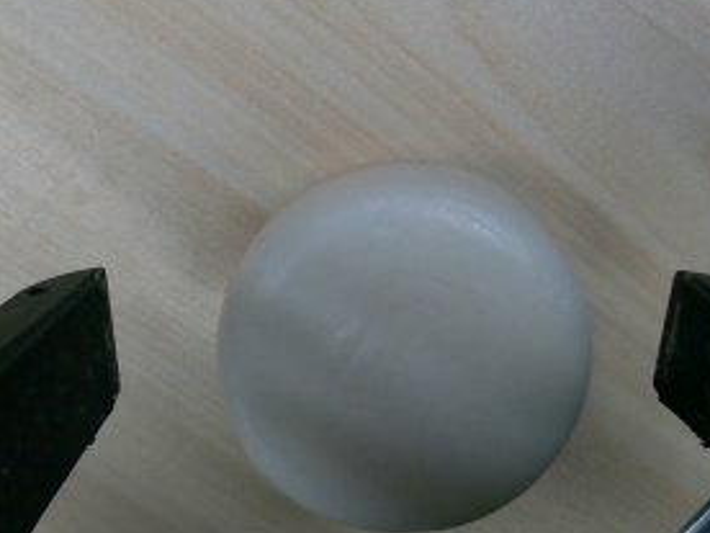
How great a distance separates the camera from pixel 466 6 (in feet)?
0.367

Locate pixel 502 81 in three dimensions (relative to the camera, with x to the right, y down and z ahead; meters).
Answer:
(0.030, -0.038, 0.115)

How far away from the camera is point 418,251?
0.089m

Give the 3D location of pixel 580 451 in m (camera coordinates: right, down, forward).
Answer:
(0.054, 0.044, 0.136)

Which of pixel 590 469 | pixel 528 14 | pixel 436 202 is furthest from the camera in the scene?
pixel 590 469

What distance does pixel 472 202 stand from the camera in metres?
0.091

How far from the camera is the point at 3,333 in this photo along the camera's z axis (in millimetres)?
68

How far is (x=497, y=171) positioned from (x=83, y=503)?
130 mm

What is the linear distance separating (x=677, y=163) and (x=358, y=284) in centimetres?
7.8

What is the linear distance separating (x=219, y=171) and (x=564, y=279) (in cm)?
7.3

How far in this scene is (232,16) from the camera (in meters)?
0.112

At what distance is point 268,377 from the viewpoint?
0.093 m

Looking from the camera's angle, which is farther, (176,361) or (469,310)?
(176,361)

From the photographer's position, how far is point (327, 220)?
0.090 m

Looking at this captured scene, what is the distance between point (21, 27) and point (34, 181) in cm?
3.2

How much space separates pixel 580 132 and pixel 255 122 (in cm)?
6.8

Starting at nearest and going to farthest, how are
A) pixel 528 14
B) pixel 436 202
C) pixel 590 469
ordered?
pixel 436 202 < pixel 528 14 < pixel 590 469

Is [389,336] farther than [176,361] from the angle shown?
No

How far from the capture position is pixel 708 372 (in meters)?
0.081

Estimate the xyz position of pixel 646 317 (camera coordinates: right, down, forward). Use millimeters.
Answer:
(66, 12, 128)

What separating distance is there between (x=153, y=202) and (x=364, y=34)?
0.058m

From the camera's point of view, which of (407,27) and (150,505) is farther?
(150,505)

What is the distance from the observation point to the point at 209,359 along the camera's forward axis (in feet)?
0.430
